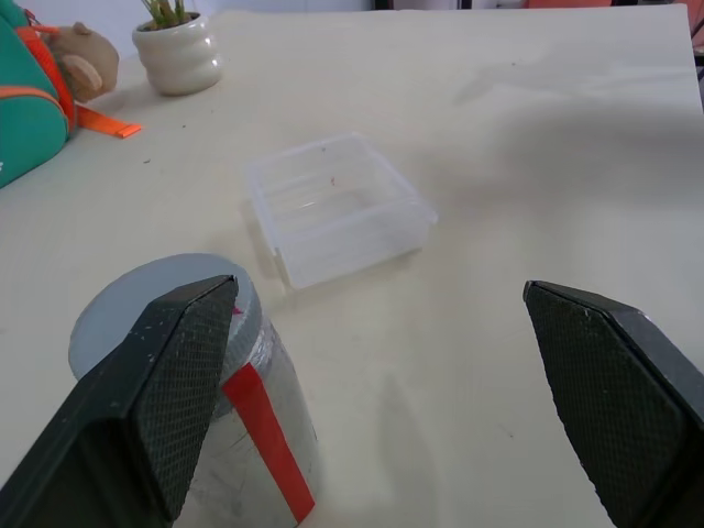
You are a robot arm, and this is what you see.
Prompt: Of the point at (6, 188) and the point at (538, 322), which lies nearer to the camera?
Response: The point at (538, 322)

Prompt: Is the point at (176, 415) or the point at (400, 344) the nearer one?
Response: The point at (176, 415)

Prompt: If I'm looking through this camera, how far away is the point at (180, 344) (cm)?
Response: Approximately 7.1 cm

